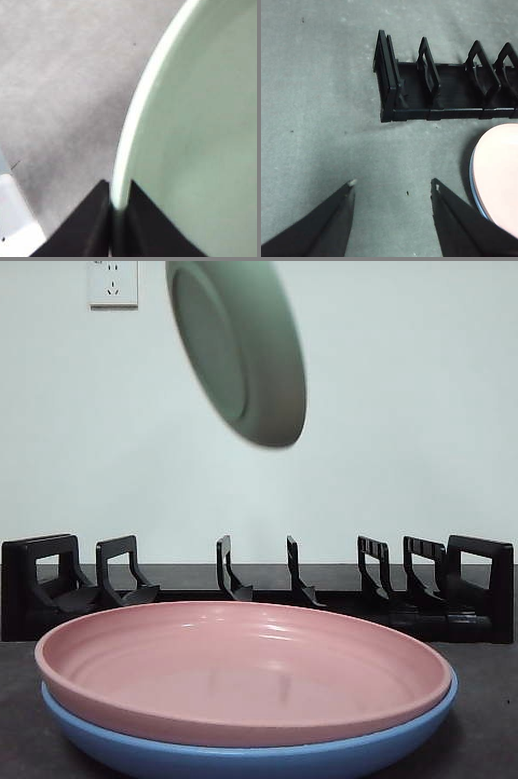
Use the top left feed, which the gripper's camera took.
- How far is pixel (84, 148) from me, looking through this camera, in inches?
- Approximately 20.0 inches.
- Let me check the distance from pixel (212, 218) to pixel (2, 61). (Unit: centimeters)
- Approximately 54.4 centimeters.
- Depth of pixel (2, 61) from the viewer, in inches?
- Approximately 24.7 inches.
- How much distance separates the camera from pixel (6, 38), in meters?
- Approximately 0.636 meters.
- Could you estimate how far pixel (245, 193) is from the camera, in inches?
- Approximately 6.5 inches.
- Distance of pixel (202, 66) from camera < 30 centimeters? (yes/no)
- Yes.
